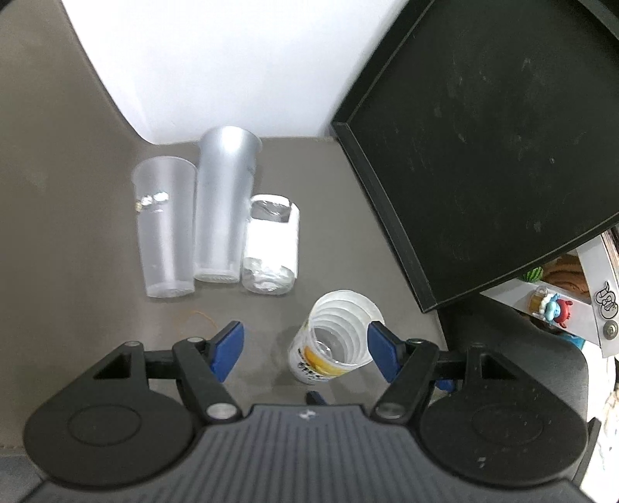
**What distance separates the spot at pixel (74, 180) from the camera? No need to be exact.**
~8 inches.

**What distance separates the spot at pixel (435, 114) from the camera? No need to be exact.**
~13 inches.

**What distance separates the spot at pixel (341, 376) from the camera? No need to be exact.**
~13 inches.

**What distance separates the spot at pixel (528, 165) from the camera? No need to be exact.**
~9 inches.

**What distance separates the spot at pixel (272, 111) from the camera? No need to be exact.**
~17 inches.

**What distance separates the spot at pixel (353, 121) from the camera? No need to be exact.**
~18 inches.

